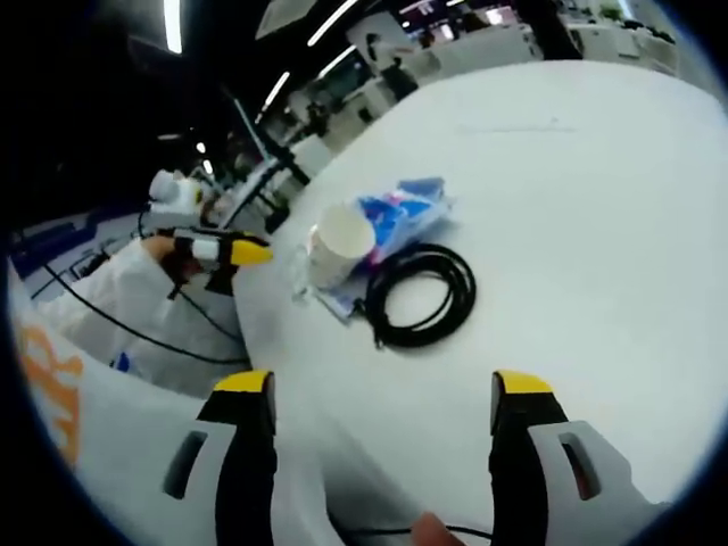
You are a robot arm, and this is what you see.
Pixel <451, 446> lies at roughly 5.3 in from the camera.
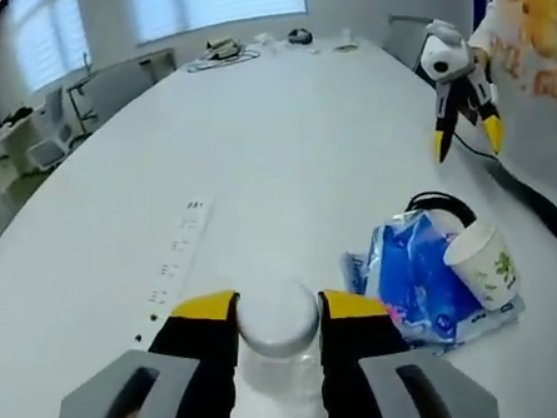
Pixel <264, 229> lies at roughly 14.5 in from the camera.
